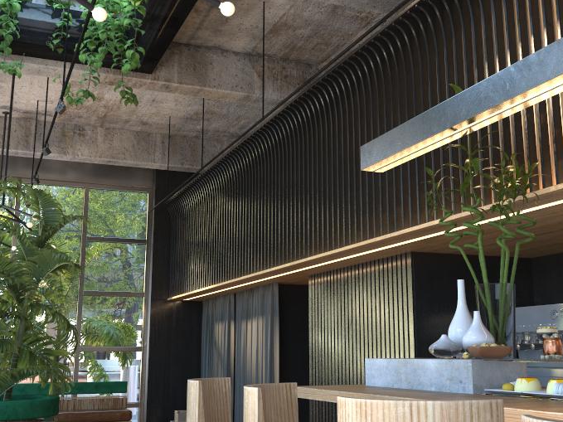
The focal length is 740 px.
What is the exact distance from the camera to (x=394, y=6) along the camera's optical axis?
691 cm

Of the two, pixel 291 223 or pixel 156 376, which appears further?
pixel 156 376

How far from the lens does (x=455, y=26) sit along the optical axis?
15.2ft

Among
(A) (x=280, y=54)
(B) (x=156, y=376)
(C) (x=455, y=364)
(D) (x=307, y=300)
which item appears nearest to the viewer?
(C) (x=455, y=364)

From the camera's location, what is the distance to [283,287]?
8.73 metres

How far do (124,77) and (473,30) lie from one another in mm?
4122

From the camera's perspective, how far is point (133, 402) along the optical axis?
1109 centimetres

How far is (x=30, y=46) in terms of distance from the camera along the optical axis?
22.7 ft

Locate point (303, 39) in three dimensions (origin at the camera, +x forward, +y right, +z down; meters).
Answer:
(7.67, 0.23, -1.80)

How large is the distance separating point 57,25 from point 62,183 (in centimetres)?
468

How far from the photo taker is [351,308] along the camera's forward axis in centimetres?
682

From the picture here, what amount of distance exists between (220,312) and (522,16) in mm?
7150

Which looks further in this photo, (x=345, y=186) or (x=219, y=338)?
(x=219, y=338)

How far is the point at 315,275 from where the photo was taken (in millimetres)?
7615

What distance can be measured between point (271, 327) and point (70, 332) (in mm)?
2224

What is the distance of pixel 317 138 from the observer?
6.54 meters

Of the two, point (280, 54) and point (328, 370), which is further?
point (280, 54)

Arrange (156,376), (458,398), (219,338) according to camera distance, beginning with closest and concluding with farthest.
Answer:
(458,398) → (219,338) → (156,376)

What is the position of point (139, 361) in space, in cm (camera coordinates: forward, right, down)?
(1123, -213, 227)

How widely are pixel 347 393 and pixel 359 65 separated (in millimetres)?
3013

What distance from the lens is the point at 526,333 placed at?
5.68 meters

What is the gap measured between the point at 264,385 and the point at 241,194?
5.65 meters

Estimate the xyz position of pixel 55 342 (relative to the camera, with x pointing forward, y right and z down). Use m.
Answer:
(7.81, -2.35, 1.37)
